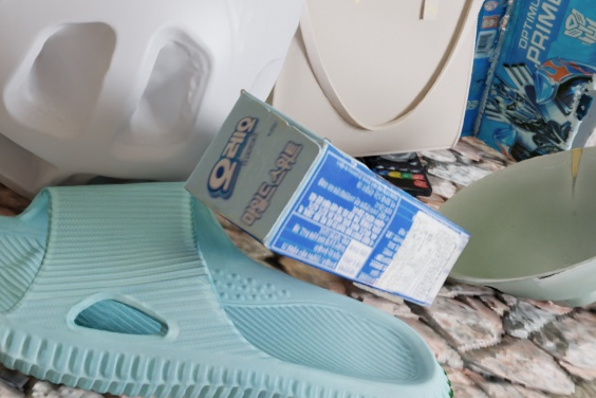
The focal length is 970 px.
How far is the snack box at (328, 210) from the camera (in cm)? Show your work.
Edge pixels: (211, 141), (442, 285)
Physical size ~ 14.4 cm
Size in pixels = sqrt((442 - 211)**2 + (285 - 141)**2) = 272 px
Distance from the camera = focal length * physical size / size in pixels = 970 * 14.4 / 272 = 51.4 cm
